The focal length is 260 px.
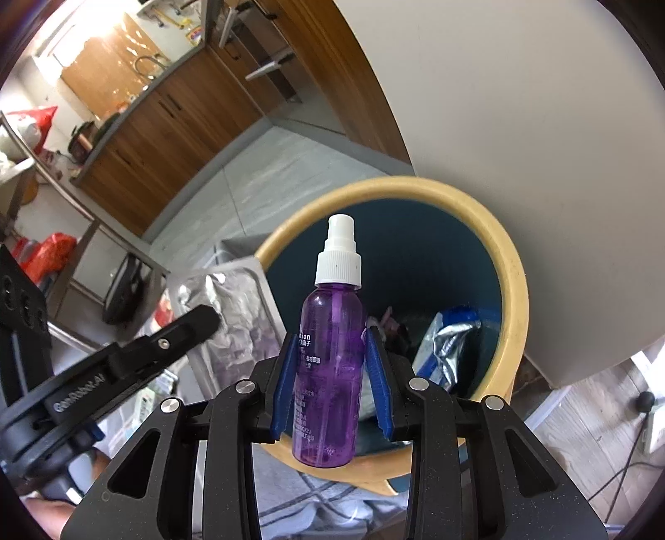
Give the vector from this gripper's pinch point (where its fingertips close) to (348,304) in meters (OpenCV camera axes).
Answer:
(0.006, -0.023, -0.015)

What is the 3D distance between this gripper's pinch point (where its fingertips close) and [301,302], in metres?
0.183

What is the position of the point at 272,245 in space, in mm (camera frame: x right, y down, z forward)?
(-65, -32, 270)

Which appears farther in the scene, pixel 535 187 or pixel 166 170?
pixel 166 170

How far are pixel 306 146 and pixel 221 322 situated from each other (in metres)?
1.040

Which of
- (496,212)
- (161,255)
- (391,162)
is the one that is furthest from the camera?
(161,255)

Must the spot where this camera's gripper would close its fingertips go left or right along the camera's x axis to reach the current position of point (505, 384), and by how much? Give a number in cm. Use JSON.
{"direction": "right", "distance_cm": 9.2}

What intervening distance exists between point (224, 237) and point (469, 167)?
2.982 ft

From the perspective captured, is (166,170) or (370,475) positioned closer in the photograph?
(370,475)

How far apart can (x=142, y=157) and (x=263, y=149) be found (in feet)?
2.636

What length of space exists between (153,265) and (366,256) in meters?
0.976

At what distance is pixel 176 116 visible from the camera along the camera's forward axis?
1100 mm

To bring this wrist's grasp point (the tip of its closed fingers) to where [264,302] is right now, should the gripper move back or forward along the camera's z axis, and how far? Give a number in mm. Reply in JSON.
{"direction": "forward", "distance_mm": 33}

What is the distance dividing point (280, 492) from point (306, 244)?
25.1 centimetres

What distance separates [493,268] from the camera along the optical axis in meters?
0.159

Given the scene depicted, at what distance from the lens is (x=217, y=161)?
55.71 inches

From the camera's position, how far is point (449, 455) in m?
0.047

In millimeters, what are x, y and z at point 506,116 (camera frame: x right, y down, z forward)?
(107, -98, 108)

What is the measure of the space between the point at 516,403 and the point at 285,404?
0.374 meters

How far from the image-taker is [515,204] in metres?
0.161

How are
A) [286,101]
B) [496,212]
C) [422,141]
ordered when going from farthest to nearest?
[286,101] > [422,141] > [496,212]

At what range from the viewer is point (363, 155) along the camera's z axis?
68.7 centimetres

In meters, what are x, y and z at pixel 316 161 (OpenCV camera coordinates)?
(-0.059, -0.417, 0.877)

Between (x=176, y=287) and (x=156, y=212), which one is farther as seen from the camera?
(x=156, y=212)

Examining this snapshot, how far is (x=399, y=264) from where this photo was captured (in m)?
0.314

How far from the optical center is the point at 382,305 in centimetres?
39.3

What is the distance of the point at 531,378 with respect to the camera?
27.6 centimetres
